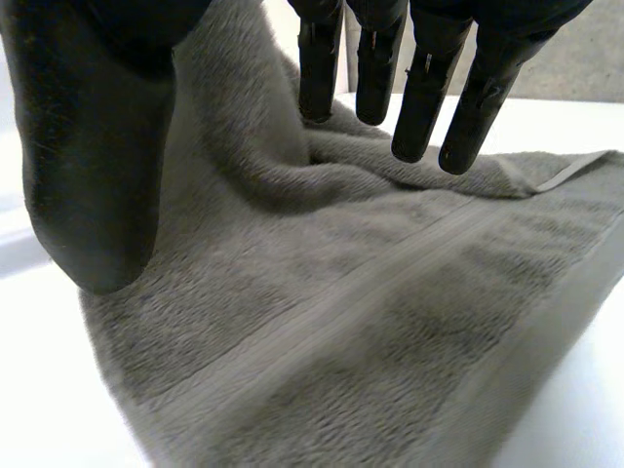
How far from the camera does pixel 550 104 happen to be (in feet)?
2.02

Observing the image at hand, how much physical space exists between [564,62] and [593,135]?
20.9cm

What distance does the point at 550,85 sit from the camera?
628 mm

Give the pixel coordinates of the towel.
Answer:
(322, 322)

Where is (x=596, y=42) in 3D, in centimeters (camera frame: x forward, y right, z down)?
(56.4, 42.6, -27.9)

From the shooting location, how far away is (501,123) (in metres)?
0.56

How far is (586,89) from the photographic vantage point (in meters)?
0.59

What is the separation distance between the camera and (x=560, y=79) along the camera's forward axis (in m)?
0.61

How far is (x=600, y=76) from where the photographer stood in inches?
22.62

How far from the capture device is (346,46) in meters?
0.89

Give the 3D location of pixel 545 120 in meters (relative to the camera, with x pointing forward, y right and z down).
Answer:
(0.542, 0.337, -0.157)

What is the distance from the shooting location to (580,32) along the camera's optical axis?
0.57m
